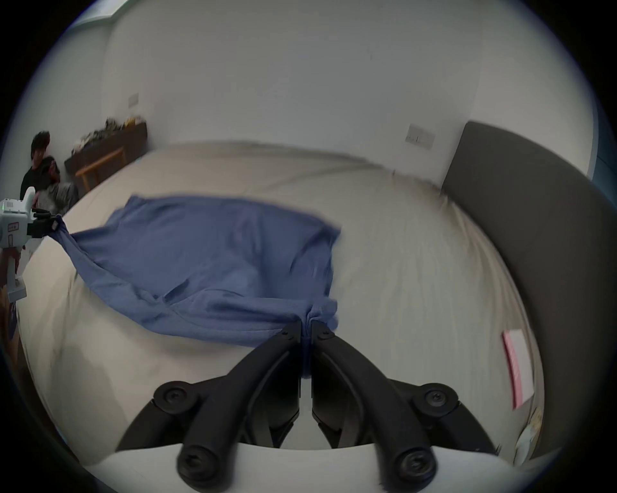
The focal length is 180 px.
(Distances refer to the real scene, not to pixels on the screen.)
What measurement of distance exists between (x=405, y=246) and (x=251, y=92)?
3.627 ft

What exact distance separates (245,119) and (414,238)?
1092mm

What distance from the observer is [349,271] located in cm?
34.1

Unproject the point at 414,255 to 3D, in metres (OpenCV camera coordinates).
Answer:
(0.262, 0.022, 0.404)

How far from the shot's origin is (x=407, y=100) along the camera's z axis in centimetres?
67.9

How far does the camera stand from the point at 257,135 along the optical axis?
94.6 cm

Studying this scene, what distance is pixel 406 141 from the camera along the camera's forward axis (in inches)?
33.05

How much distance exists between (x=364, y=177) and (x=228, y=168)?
57.2 centimetres

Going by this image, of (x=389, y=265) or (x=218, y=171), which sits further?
(x=218, y=171)

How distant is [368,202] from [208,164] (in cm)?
67.4

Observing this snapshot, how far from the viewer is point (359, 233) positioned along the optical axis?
1.428 ft

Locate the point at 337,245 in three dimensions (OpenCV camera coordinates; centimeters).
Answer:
(6.2, -0.4, 39.1)

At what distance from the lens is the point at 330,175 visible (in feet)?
2.27

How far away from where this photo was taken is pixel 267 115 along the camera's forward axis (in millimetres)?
858

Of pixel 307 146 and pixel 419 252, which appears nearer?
pixel 419 252

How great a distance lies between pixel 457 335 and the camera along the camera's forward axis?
0.25 m

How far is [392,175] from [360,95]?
47.3 cm

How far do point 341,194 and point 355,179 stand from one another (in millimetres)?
184

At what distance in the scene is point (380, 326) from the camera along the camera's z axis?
0.26 m

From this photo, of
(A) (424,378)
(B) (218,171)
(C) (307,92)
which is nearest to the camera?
(A) (424,378)

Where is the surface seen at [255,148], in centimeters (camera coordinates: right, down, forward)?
(-29.0, -53.5, 87.6)

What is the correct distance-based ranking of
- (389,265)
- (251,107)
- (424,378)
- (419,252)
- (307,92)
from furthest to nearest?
(251,107), (307,92), (419,252), (389,265), (424,378)

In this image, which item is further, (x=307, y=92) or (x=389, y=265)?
(x=307, y=92)
